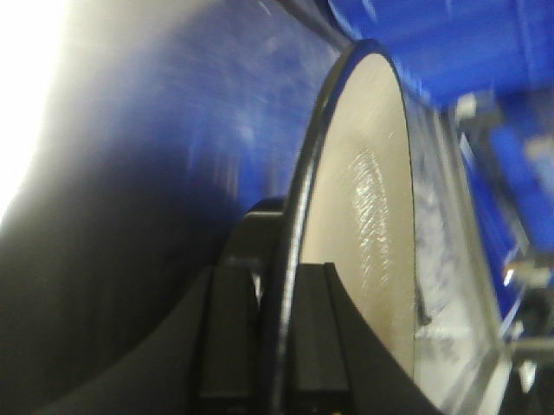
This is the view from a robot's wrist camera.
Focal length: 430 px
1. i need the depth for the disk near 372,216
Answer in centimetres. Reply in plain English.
The range from the camera to the disk near 372,216 is 22.4 cm.
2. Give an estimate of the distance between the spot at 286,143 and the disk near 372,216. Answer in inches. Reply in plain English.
distance from the spot at 286,143 to the disk near 372,216 is roughly 2.9 in
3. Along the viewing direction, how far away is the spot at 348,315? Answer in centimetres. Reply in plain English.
From the viewpoint of this photo, the spot at 348,315 is 9.0 cm away.
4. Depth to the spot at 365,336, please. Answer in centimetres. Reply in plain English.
From where the picture was taken, the spot at 365,336 is about 8.4 cm away.
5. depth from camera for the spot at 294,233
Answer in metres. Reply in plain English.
The spot at 294,233 lies at roughly 0.101 m from the camera.
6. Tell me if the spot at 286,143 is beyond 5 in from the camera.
Yes.
